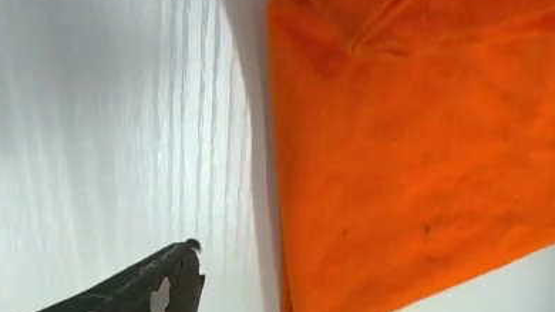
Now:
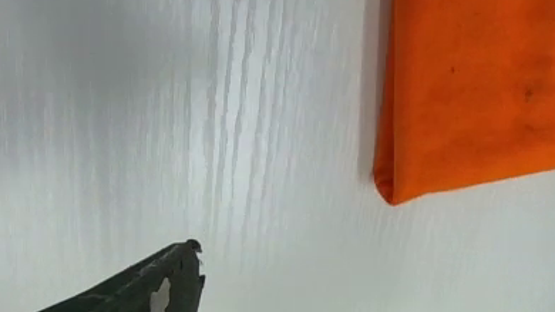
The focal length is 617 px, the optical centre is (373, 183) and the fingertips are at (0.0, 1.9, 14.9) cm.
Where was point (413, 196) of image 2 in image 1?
out of view
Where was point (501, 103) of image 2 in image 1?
[399, 244]
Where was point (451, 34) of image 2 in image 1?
[338, 205]
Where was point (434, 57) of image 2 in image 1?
[323, 230]
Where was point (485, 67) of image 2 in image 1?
[379, 220]
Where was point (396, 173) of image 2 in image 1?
out of view
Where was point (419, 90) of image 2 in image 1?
[310, 263]
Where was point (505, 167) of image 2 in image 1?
[411, 295]
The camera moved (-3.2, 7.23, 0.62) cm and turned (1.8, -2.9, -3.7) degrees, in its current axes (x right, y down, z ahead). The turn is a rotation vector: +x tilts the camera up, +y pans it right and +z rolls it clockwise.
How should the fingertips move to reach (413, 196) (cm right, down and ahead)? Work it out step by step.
In image 1: out of view, so can't triangulate
Depth by eye: about 25.6 cm
Right of the camera = (x - centre x) * depth / focal length = (413 - 373) * 25.6 / 617 = 1.7 cm
Down from the camera = (y - centre y) * depth / focal length = (196 - 183) * 25.6 / 617 = 0.5 cm
From the fingertips = (right, down, depth) - fingertips = (1.7, 0.5, 25.6) - (0.0, 1.9, 14.9) = (1.7, -1.4, 10.7) cm
If I closed now, would that point be between the fingertips? no
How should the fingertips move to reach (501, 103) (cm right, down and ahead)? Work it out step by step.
In image 1: (399, 244)
Lens distortion: small
Corrected for the turn = (399, 244) rotated by (-1.8, 2.9, 3.7) degrees = (426, 266)
Disparity in y = 266 - 103 = 163 px
Pixels from centre = 266 - 183 = 83 px
Depth = (focal length * move down - pixels from centre * move ahead) / disparity = (617 * 7.23 - 83 * 0.62) / 163 = (4460.91 - 51.46) / 163 = 4409.45 / 163 = 27.1 cm
Right of the camera = (x - centre x) * depth / focal length = (501 - 373) * 27.1 / 617 = 5.6 cm
Down from the camera = (y - centre y) * depth / focal length = (103 - 183) * 27.1 / 617 = -3.5 cm
From the fingertips = (right, down, depth) - fingertips = (5.6, -3.5, 27.1) - (0.0, 1.9, 14.9) = (5.6, -5.4, 12.2) cm
If I closed now, would that point be between the fingertips? no
